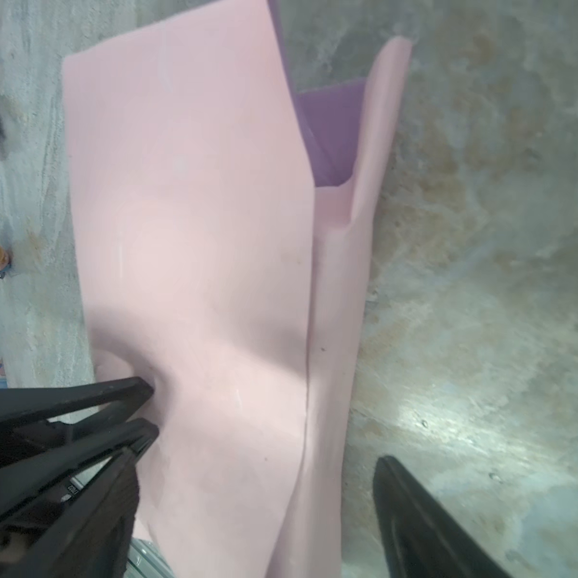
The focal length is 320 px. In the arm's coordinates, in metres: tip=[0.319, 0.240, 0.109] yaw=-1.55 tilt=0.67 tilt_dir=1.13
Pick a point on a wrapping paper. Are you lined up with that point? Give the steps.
Wrapping paper: at (224, 254)
Going straight down, the gripper lands at: (312, 422)
Offset right in the picture ≈ -0.032 m
Offset up in the picture ≈ 0.058 m
Picture right, in the arm's axes = (cos(yaw), sin(yaw)) = (cos(-1.55), sin(-1.55)) = (0.021, -1.000)
Picture up, in the arm's axes = (-sin(yaw), cos(yaw)) = (1.000, 0.021)
Move = offset right × picture right + offset up × picture up = -0.032 × (0.021, -1.000) + 0.058 × (1.000, 0.021) = (0.057, 0.033) m
Target = tip + move = (0.319, 0.240) + (0.057, 0.033) = (0.376, 0.273) m
Length of the move = √(0.057² + 0.033²) = 0.066 m
Lined up (within 0.02 m)? 0.066 ≥ 0.02, so no
